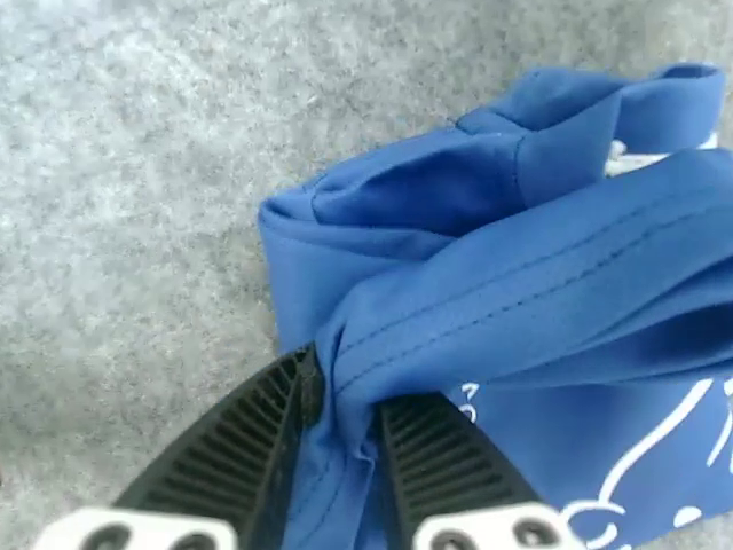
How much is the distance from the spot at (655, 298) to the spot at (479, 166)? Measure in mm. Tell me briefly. roughly 54 millimetres
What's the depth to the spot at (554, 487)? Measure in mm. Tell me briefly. Somewhere near 153 millimetres.
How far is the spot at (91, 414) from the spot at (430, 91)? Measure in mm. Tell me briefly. Roughly 147 millimetres in a straight line.
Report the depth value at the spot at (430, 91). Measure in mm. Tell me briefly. 149 millimetres from the camera.
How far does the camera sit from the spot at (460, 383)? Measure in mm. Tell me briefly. 109 millimetres.
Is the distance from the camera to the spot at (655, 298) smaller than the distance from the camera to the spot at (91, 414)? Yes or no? Yes
